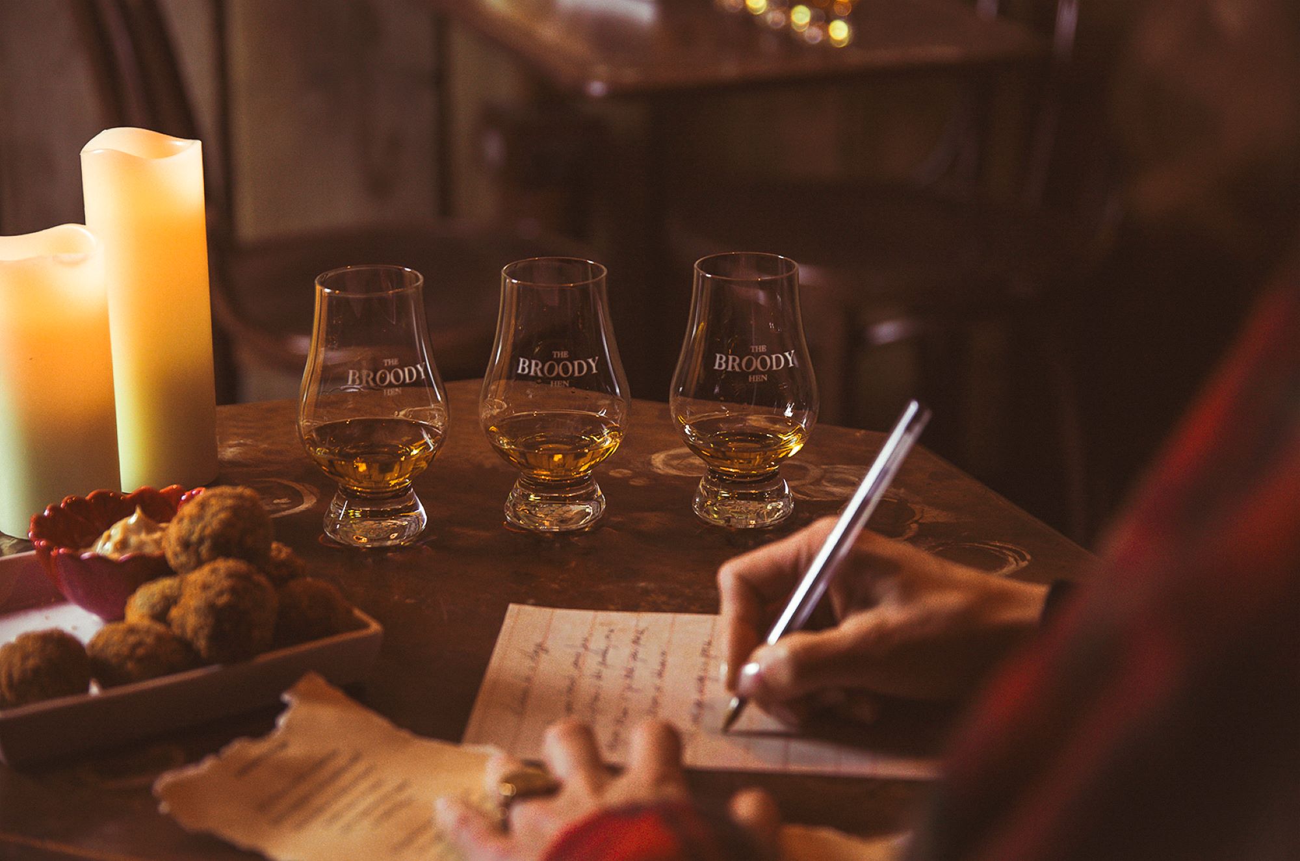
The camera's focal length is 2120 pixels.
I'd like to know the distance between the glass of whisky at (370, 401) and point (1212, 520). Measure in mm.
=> approx 450 millimetres
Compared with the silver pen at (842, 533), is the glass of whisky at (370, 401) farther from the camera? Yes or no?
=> yes
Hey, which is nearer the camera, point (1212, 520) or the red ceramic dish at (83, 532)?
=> That's point (1212, 520).
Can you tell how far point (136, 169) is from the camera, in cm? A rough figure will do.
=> That's 89 centimetres.
